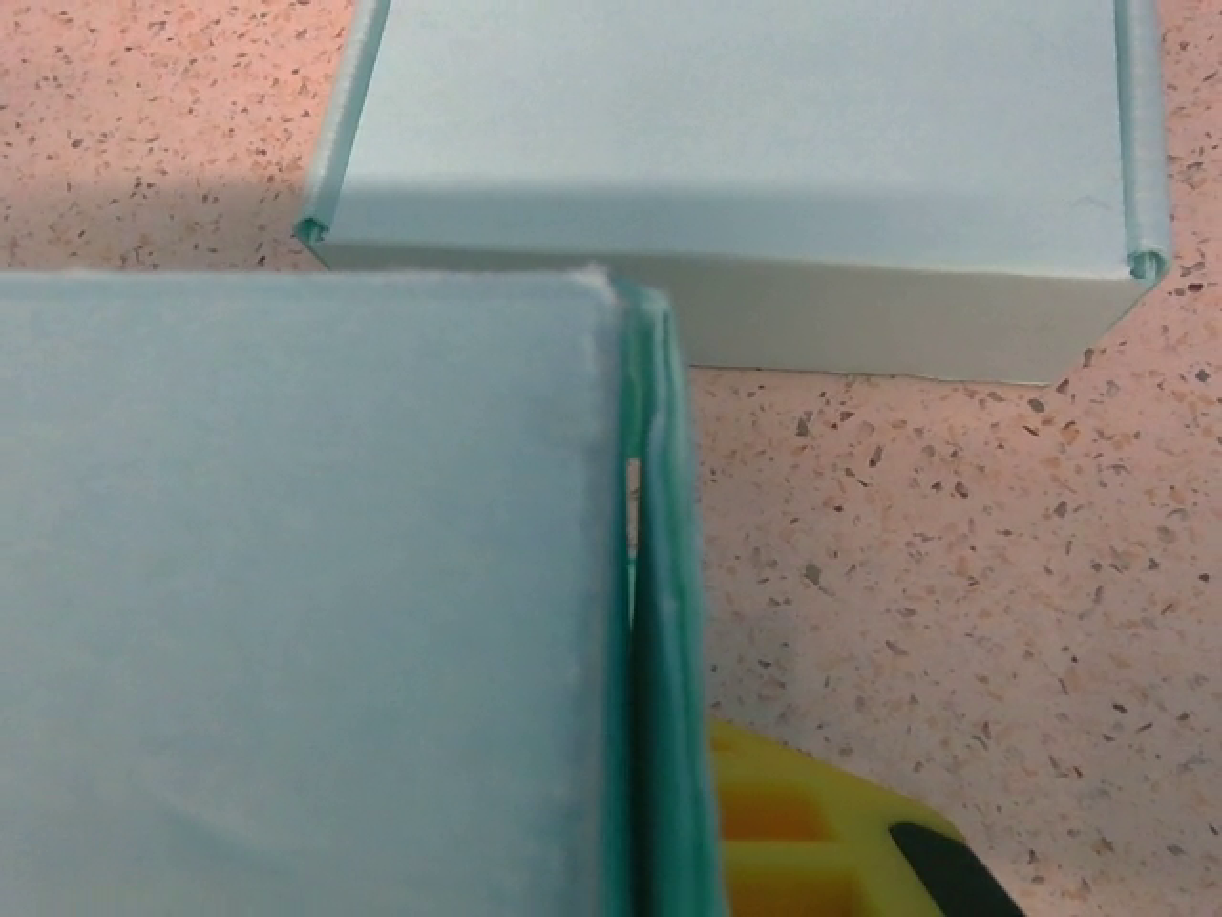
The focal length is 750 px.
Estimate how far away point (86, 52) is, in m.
0.22
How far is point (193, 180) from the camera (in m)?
0.20
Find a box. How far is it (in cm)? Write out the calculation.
Pixel: (860, 186)
Opposite edges: (310, 191), (1165, 191)
Span in pixels = 1165 − 310 = 855 px
Real span ≈ 15.0 cm
Depth = focal length × real span ÷ span in pixels = 750 × 15.0 ÷ 855 = 13.2 cm
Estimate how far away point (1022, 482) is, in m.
0.15
